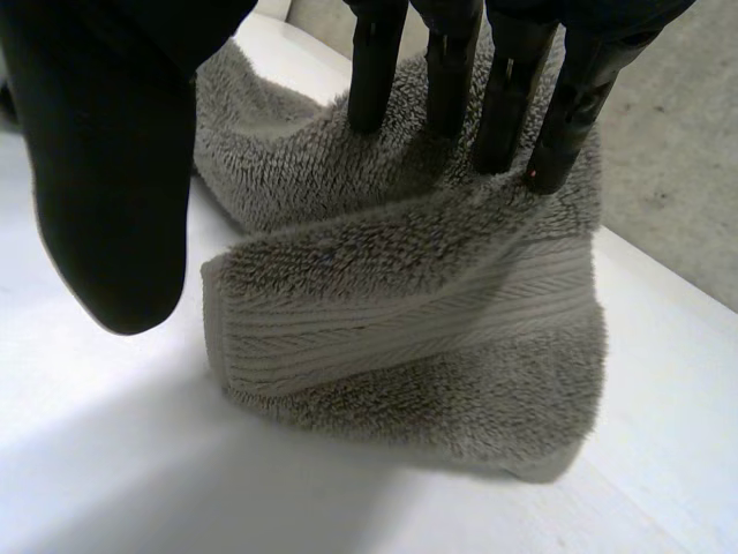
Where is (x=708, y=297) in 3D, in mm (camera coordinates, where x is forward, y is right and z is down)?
(623, 476, 33)

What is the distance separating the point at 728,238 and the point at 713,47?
245 mm

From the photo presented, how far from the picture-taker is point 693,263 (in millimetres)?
630

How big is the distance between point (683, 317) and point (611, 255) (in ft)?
0.38

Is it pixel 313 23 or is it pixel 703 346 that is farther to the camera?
pixel 313 23

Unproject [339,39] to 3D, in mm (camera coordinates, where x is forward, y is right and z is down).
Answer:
(892, -50, -461)

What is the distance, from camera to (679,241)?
63.4cm

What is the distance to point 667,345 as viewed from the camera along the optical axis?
0.50m

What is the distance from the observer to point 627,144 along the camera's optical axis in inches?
25.43

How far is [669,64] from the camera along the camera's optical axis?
23.60 inches

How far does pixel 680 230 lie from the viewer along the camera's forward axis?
630mm

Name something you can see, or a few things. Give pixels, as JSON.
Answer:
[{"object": "folded towel", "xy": [404, 324]}]

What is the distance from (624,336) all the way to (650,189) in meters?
0.28

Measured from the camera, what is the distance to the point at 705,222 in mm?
613

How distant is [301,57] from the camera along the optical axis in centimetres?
77.7

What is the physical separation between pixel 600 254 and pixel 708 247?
0.15 metres
